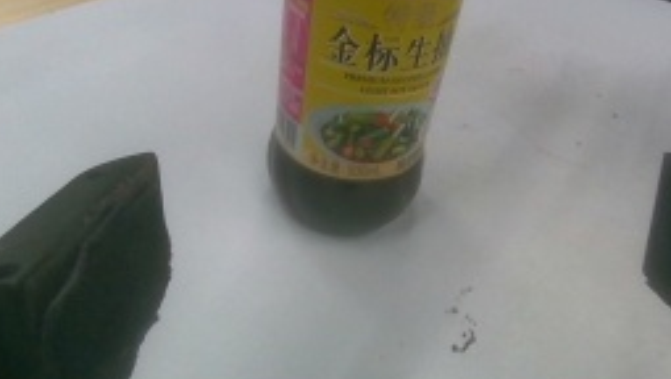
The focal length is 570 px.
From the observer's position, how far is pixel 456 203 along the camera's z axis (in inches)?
10.25

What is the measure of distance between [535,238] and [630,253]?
4.3 cm

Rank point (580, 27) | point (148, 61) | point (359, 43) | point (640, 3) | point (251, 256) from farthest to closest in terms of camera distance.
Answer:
1. point (640, 3)
2. point (580, 27)
3. point (148, 61)
4. point (251, 256)
5. point (359, 43)

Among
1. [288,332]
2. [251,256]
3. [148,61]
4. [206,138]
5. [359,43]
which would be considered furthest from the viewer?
[148,61]

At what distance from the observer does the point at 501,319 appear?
0.217 metres

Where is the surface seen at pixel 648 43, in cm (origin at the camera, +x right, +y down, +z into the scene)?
(23.8, -11.1, 42.0)

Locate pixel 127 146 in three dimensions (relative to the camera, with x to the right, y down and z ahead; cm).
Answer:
(-9.5, -2.0, 26.2)

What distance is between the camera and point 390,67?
17.9 centimetres

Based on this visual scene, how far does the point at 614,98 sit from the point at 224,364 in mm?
288

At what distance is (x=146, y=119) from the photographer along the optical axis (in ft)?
0.909

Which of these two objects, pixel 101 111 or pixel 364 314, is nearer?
pixel 364 314

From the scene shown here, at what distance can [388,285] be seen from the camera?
0.222 m

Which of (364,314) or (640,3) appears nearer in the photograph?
(364,314)

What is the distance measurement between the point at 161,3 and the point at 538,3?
0.292m

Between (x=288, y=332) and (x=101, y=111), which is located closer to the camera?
(x=288, y=332)

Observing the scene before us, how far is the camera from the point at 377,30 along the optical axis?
16.9 cm

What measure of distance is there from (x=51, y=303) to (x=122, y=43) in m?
0.294

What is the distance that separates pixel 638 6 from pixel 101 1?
1.408ft

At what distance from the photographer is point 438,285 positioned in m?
0.225

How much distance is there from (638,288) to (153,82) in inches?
9.89

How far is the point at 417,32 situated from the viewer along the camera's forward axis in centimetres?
17.2

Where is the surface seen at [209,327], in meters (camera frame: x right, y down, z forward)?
(-0.043, 0.047, 0.200)

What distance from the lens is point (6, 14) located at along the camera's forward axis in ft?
1.226
